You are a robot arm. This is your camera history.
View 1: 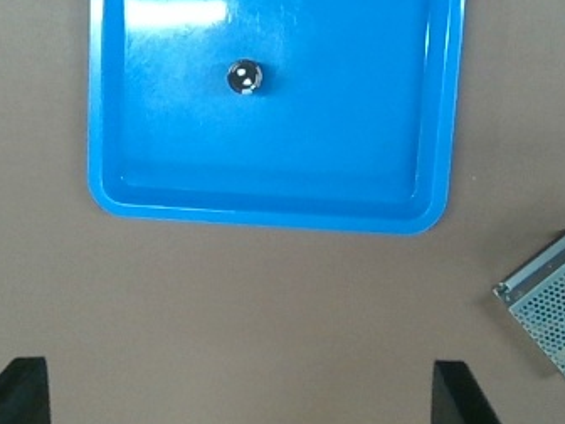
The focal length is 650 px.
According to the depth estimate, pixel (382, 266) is 25.5 inches from the camera.
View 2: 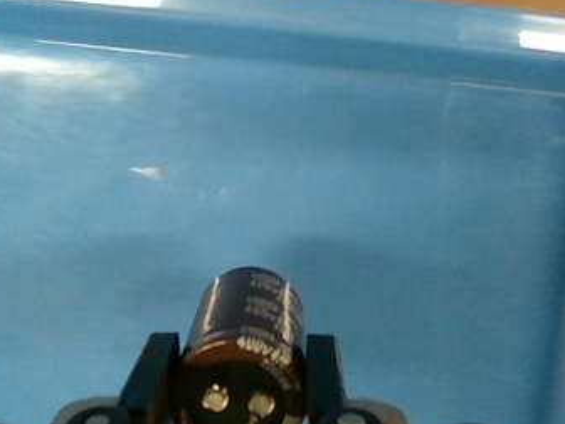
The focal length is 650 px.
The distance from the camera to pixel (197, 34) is 8.0 inches.
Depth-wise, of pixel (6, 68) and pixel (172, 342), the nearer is pixel (172, 342).
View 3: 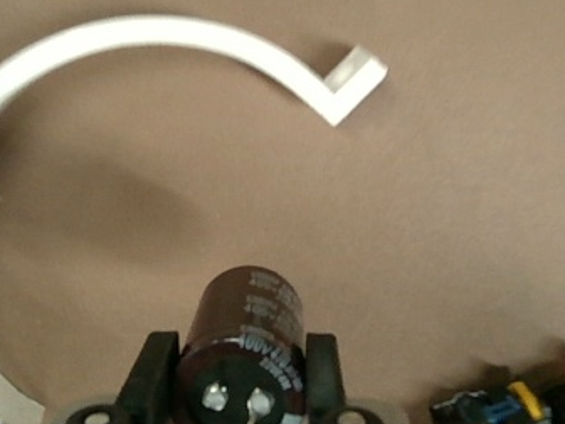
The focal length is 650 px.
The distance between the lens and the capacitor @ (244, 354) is 5.6 inches.
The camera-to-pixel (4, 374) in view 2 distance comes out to 9.6 inches.
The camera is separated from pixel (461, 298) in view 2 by 9.8 inches.
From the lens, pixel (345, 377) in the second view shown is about 9.9 inches away.
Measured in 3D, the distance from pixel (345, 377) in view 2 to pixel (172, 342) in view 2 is 4.3 inches.
